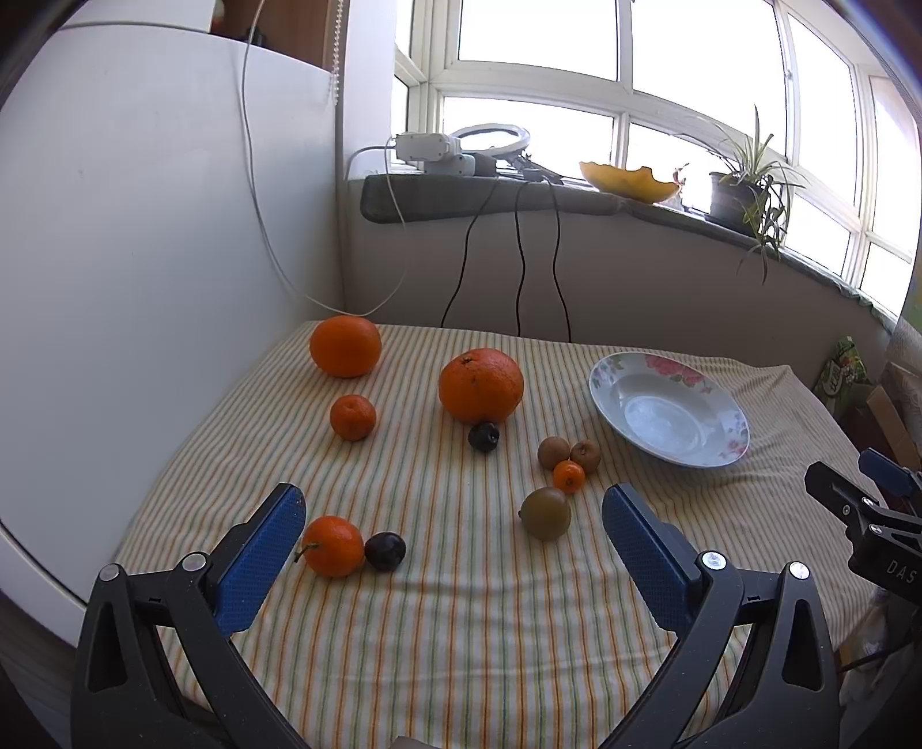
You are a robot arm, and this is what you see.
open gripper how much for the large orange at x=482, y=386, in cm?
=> Roughly 7.1 centimeters
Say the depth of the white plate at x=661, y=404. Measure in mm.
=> Roughly 322 millimeters
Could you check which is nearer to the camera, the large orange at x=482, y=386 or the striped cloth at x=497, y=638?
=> The striped cloth
